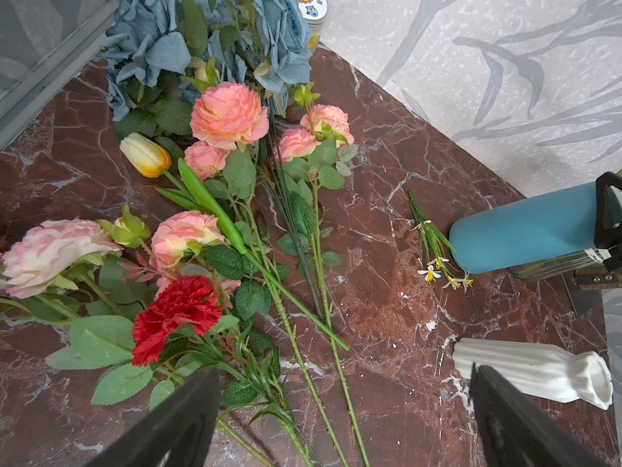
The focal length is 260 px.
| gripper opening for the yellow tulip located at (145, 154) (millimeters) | 31 |
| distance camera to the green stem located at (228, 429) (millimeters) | 259 |
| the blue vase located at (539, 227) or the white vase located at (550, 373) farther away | blue vase |
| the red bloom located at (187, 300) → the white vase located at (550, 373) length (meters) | 0.394 |
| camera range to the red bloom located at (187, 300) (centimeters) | 21.1 |
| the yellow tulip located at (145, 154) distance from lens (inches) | 10.4 |
